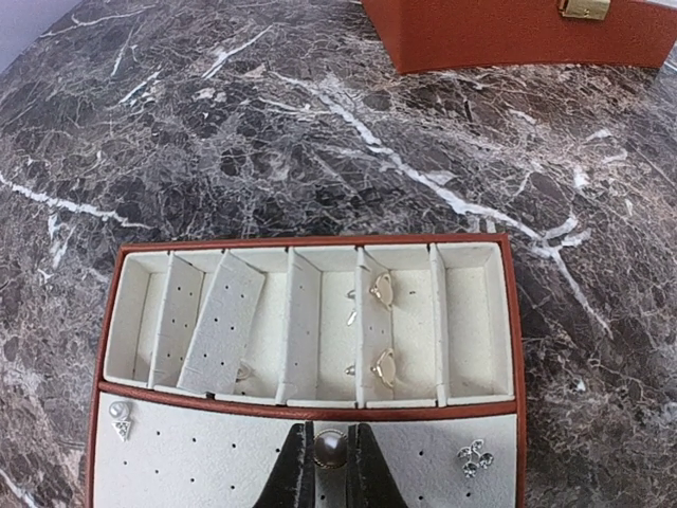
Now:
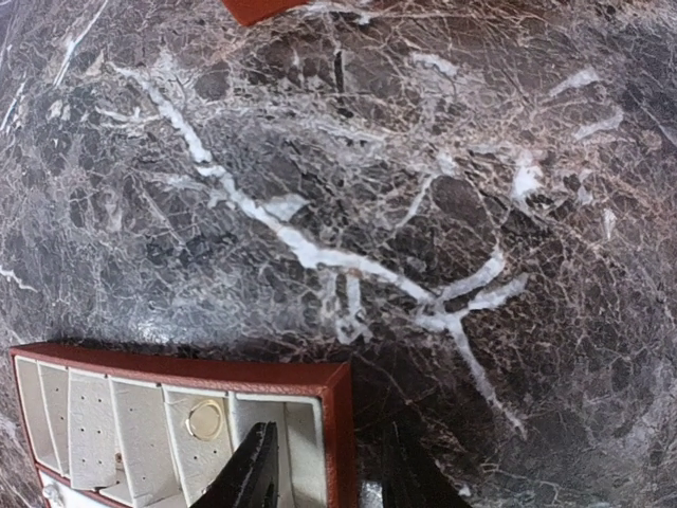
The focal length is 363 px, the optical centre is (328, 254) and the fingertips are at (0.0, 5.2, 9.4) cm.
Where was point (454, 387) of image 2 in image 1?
[562, 296]
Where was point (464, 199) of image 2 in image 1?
[549, 185]
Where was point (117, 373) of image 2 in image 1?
[305, 243]
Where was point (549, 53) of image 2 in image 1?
[583, 119]
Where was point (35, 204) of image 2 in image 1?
[168, 157]
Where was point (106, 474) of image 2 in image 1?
[224, 379]
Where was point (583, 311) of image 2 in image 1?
[626, 253]
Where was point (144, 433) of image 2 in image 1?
[306, 315]
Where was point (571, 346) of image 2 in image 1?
[624, 274]
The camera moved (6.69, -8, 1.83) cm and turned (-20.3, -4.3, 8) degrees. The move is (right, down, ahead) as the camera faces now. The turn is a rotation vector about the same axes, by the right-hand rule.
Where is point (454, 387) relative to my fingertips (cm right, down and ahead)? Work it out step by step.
In image 1: (562, 296)
Lens distortion: large, but it has little effect on this depth
Corrected for the turn = (562, 296) rotated by (20.3, 4.3, -8) degrees = (608, 126)
Disparity in y = 126 - 387 = -261 px
Pixels from centre = 126 - 254 = -128 px
Depth = (focal length * move down - pixels from centre * move ahead) / disparity = (363 * (-8) - (-128) * 1.83) / (-261) = (-2904 - (-234.24)) / (-261) = -2669.76 / (-261) = 10.2 cm
Right of the camera: about 3.9 cm
Down from the camera: about 4.1 cm
Offset = (right, down, depth) - fingertips = (3.9, 4.1, 10.2) - (0.0, 5.2, 9.4) = (3.9, -1.1, 0.8) cm
If I closed now, would that point be between the fingertips? maybe
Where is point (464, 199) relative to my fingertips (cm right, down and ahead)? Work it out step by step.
In image 1: (549, 185)
Lens distortion: too large to triangulate
Depth by eye: about 10.0 cm
Right of the camera: about 4.0 cm
Down from the camera: about -1.6 cm
Offset = (right, down, depth) - fingertips = (4.0, -1.6, 10.0) - (0.0, 5.2, 9.4) = (4.0, -6.8, 0.6) cm
If I closed now, would that point be between the fingertips? no
